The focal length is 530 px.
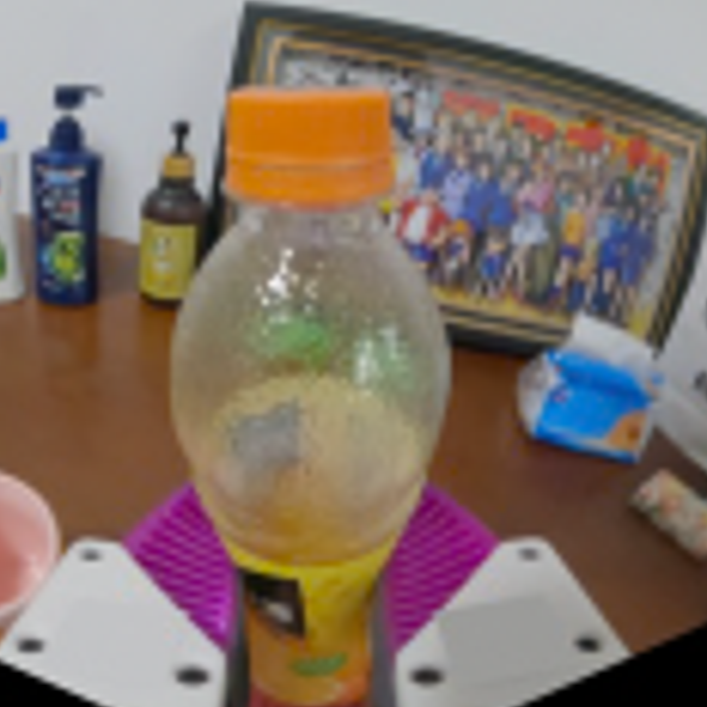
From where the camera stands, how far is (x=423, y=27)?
0.512m

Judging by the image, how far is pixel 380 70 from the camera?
54.9 centimetres

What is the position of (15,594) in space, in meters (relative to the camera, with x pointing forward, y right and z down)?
(0.244, -0.193, 0.155)

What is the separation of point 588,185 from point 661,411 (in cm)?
28.6

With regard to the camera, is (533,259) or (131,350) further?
(533,259)

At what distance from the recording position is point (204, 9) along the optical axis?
21.99 inches

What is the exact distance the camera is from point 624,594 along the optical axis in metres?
0.344

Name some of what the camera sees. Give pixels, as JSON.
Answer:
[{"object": "orange-capped bottle", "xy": [307, 374]}]

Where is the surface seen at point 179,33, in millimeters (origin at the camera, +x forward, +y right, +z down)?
(576, -225, -411)

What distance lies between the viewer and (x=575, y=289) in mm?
622

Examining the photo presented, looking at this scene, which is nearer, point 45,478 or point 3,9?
point 45,478

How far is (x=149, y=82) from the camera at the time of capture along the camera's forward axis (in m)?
0.612

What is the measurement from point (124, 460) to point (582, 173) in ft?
1.884

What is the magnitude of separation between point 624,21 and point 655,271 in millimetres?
329

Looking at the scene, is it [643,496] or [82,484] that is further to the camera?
[643,496]

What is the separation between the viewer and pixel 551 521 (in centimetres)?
41.3

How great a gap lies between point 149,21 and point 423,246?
1.551ft

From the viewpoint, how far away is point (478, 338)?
63.5 cm
